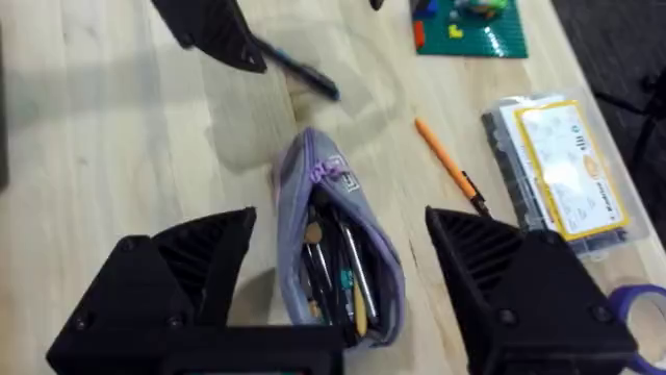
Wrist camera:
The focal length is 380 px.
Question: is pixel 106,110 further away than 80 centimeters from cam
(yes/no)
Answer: no

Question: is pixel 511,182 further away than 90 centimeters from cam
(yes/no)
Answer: no

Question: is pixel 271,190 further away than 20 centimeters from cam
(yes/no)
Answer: yes

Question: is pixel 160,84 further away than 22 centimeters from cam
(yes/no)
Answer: yes

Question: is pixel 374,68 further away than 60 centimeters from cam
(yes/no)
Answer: no

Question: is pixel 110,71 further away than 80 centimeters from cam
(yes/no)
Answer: no

